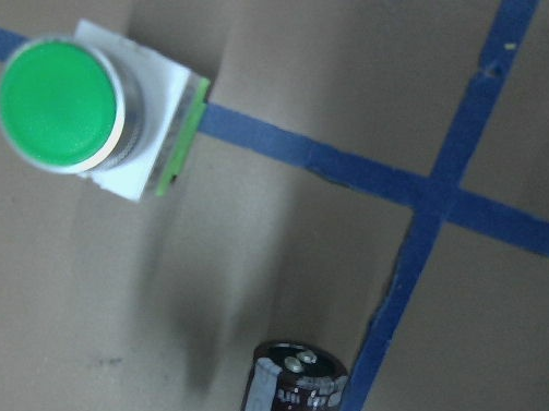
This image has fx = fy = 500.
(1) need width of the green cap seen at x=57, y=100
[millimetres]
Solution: ~24 millimetres
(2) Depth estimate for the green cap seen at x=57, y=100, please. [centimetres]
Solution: ~10.1 centimetres
